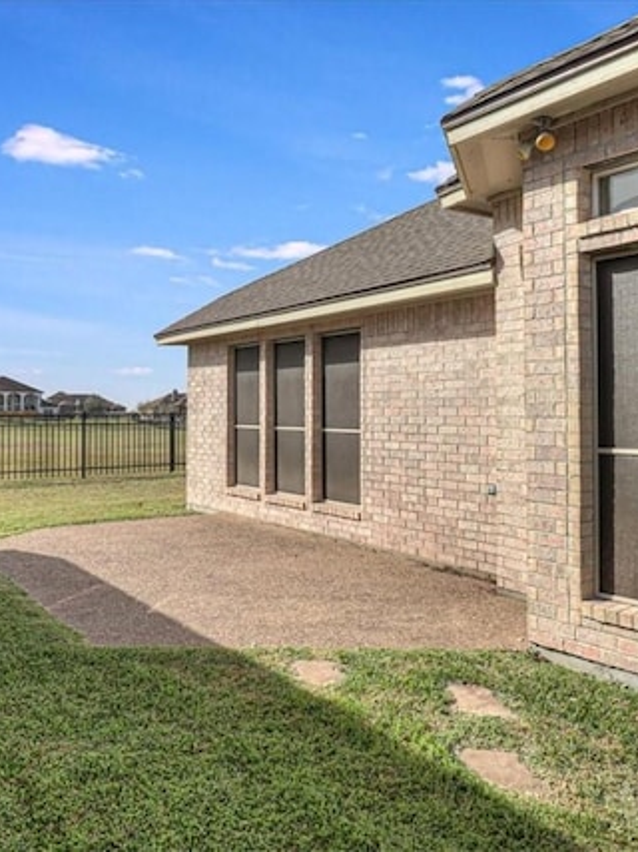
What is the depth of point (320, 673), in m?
4.742
